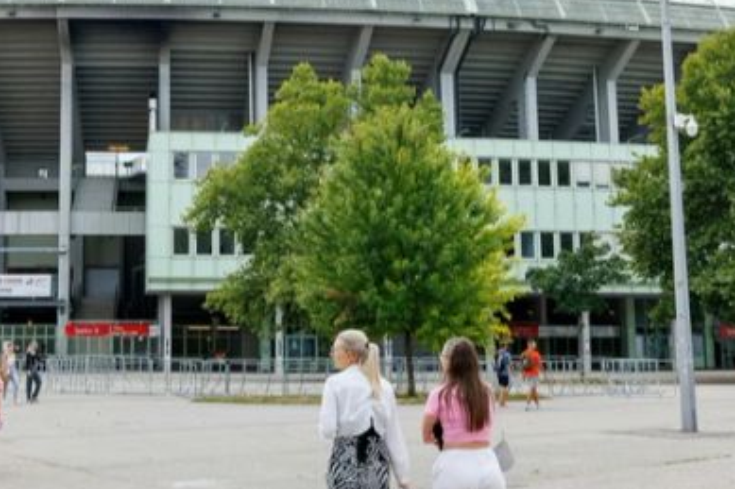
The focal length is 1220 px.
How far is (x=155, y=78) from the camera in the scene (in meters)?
56.9

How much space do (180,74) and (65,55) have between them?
6599 millimetres

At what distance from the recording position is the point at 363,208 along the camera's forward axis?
29382mm

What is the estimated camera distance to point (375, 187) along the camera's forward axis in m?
29.7

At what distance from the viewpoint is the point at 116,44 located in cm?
5324

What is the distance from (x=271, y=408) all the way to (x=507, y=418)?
574cm

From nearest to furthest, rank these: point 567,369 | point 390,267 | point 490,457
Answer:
point 490,457 < point 390,267 < point 567,369

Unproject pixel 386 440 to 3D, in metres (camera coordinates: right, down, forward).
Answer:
(0.09, 1.03, 6.66)

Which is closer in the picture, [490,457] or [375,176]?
[490,457]

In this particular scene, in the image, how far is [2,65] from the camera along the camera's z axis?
5432 centimetres

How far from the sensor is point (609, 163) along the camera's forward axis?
57067 mm

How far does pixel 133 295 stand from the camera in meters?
63.8

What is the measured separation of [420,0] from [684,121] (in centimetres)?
3368

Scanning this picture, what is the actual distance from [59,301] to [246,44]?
14269 mm

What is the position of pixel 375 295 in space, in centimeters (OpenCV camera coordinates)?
(14, 117, 2900)

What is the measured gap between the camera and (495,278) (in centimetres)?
3071

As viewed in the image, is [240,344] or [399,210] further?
[240,344]

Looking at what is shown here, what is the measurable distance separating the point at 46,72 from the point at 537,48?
74.4ft

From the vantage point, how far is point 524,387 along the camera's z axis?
41.2 m

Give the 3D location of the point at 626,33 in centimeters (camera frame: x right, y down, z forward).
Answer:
(1153, -955, 5624)

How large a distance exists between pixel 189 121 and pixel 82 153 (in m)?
5.92

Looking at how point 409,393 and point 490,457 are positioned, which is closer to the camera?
point 490,457

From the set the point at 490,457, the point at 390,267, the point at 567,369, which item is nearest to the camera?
the point at 490,457
